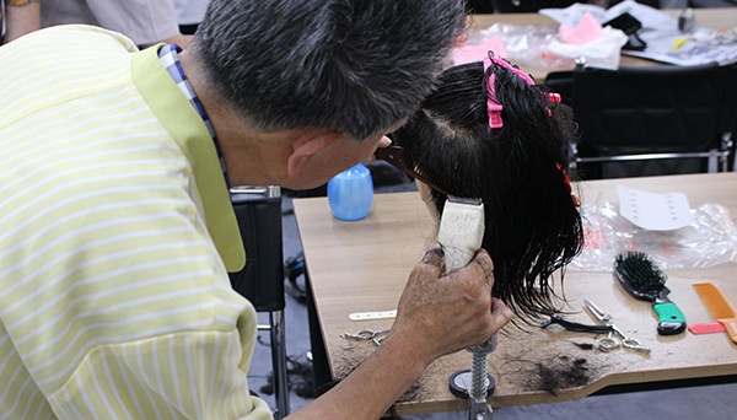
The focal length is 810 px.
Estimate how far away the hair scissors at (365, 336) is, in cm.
145.7
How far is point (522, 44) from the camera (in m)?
3.068
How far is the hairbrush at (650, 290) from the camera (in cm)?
156.0
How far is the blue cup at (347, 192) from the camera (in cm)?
186.4
